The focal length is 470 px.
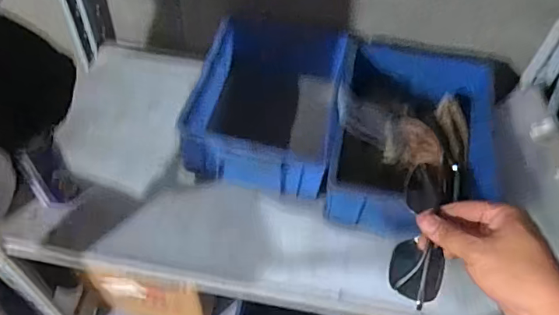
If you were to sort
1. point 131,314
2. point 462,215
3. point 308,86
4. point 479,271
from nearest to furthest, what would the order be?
point 479,271 < point 462,215 < point 308,86 < point 131,314

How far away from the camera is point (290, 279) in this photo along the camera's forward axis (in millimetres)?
769

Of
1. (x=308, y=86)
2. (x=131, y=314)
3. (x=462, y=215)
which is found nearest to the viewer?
(x=462, y=215)

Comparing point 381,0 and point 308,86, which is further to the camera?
point 308,86

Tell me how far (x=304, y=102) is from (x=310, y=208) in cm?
24.2

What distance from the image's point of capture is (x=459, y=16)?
0.834 meters

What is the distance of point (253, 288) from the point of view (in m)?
0.767

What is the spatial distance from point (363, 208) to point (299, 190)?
11.7 cm

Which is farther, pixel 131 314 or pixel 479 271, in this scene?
pixel 131 314

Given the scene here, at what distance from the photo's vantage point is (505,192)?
2.493 ft

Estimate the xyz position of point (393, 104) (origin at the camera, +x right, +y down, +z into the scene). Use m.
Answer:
(0.222, -0.104, 0.916)

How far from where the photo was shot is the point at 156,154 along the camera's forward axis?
2.825 feet

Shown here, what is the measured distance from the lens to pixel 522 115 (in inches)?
32.04

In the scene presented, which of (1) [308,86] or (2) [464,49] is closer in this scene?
(2) [464,49]

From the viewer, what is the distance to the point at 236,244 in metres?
0.782

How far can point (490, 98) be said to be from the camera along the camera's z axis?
82.1cm

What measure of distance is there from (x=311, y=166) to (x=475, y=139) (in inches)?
11.52

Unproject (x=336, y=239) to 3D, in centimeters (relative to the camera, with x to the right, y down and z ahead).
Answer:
(9.5, 13.7, 78.3)

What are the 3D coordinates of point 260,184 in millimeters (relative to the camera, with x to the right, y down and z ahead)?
(-33, 47, 816)

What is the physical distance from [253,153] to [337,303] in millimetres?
280

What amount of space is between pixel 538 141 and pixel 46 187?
794 mm

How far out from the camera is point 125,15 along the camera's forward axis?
98.7 cm

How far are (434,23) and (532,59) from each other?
195 millimetres
